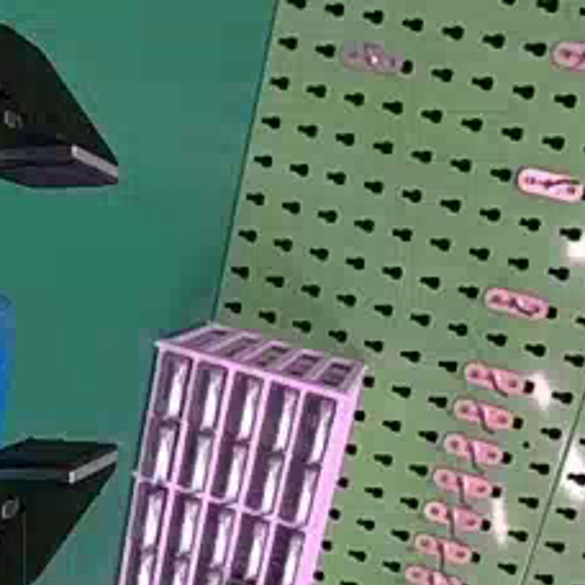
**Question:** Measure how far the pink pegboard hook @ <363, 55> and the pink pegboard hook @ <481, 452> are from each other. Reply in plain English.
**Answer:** The segment joining the pink pegboard hook @ <363, 55> and the pink pegboard hook @ <481, 452> has a length of 52.9 cm.

